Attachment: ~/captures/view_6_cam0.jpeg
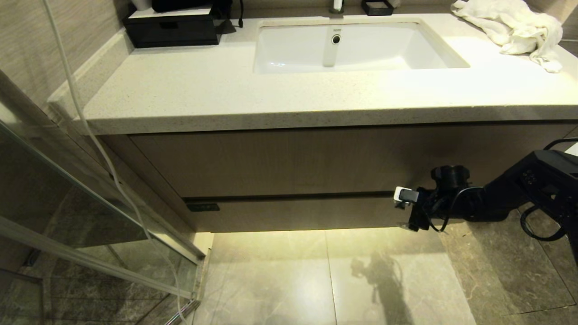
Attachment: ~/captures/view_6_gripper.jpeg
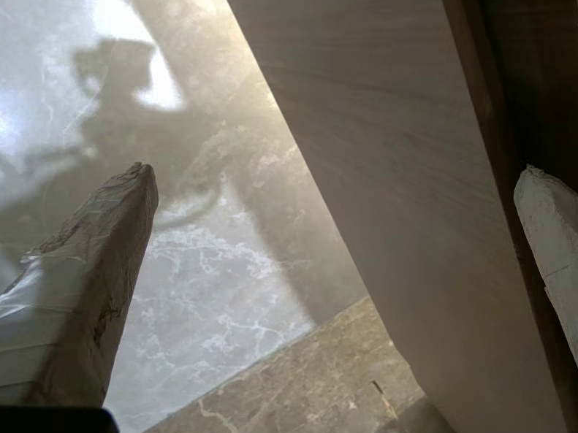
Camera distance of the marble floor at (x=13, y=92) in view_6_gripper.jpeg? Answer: About 20.5 inches.
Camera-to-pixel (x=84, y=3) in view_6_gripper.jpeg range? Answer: About 20.2 inches.
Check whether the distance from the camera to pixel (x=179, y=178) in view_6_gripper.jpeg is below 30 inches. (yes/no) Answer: Yes.
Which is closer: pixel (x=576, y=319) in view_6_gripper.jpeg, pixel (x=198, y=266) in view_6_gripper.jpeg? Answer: Pixel (x=576, y=319) in view_6_gripper.jpeg.
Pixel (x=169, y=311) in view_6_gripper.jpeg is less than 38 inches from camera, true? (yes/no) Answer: Yes.
